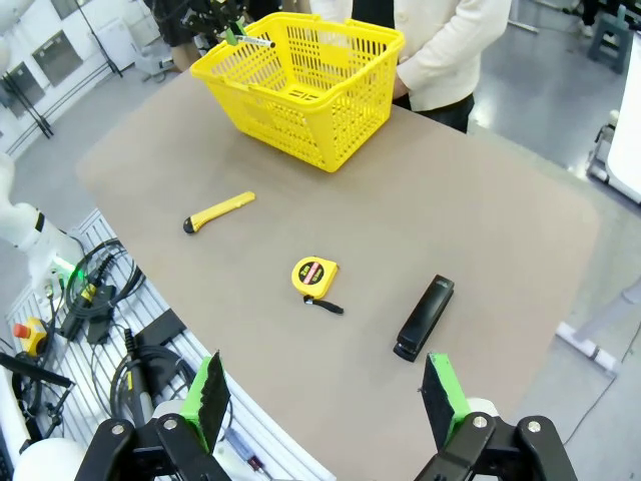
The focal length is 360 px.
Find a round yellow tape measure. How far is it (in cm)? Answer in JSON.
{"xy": [312, 275], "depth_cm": 53.0}
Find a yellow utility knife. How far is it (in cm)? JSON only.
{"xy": [192, 224], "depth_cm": 63.8}
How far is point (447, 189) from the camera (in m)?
0.585
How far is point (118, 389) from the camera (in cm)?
65.2
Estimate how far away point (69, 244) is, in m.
0.845
